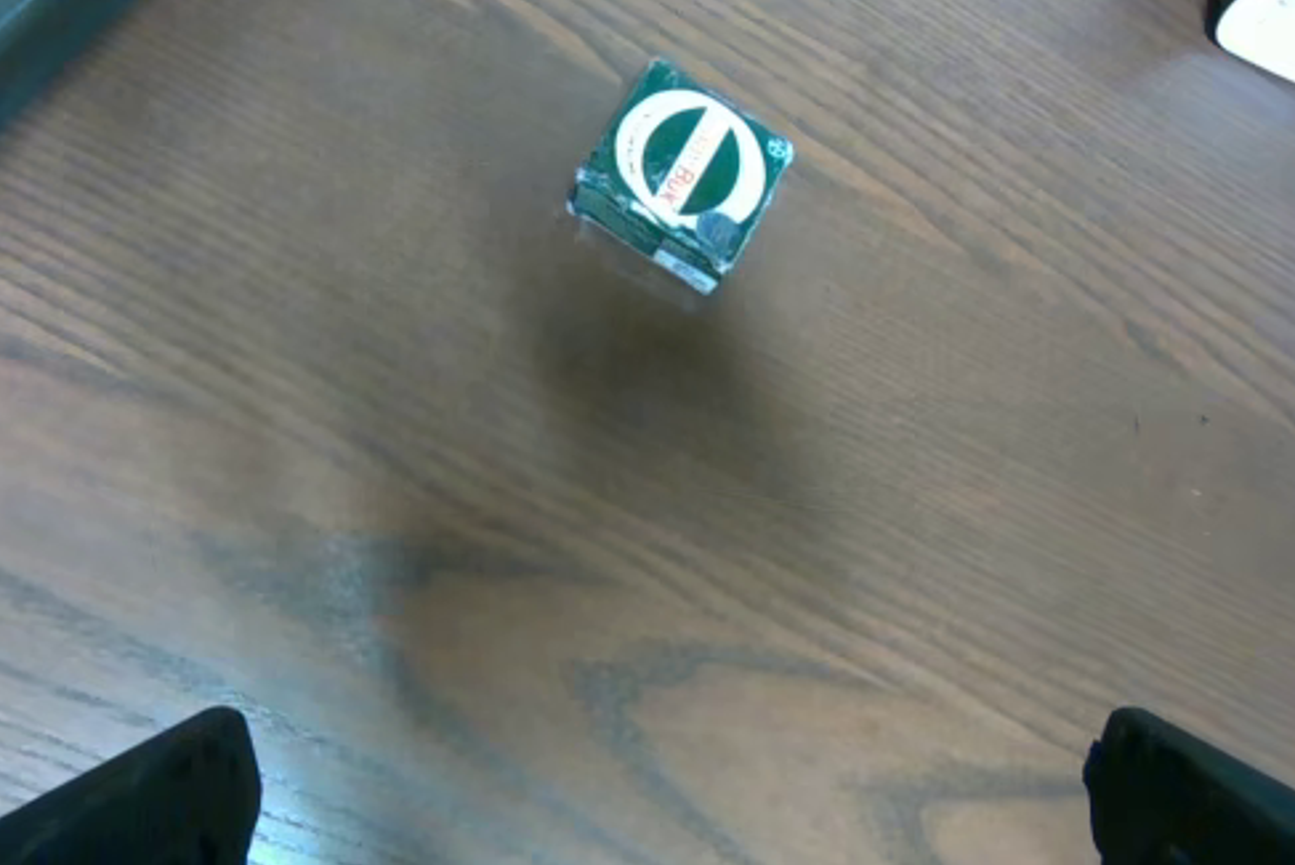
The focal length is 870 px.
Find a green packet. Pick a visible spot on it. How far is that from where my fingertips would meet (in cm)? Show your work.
Where the fingertips would meet: pixel (656, 763), depth ~ 9.5 cm
Green packet: pixel (687, 163), depth ~ 30.7 cm
Ahead = object depth - fingertip depth = 30.7 - 9.5 = 21.2 cm
Right of the fingertips ~ 0.9 cm
Down from the fingertips ~ -13.8 cm
Distance = sqrt(ahead**2 + right**2 + down**2) = sqrt(21.2**2 + 0.9**2 + (-13.8)**2) = 25.3 cm
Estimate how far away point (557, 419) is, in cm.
29.5
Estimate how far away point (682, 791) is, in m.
0.278
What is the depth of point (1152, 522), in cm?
36.2
